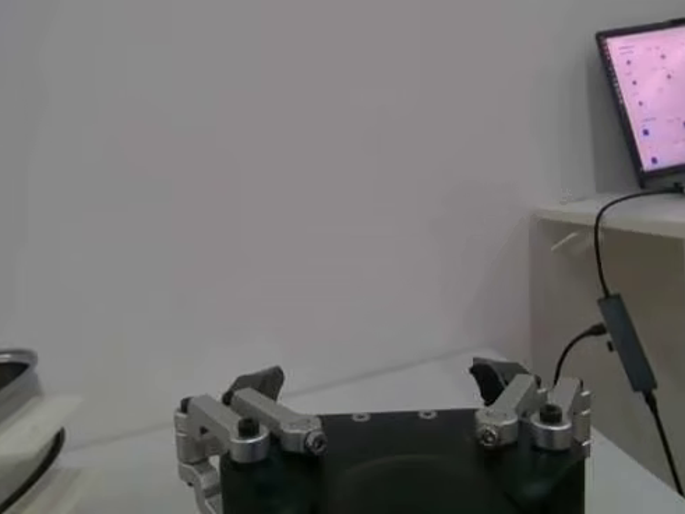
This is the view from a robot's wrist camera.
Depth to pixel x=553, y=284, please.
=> 839 mm
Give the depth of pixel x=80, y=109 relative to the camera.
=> 647 mm
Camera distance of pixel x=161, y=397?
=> 736 mm
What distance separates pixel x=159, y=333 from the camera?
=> 720 mm
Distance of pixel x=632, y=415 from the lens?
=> 798 mm
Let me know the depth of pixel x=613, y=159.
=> 827 mm
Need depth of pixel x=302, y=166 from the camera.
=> 720 mm
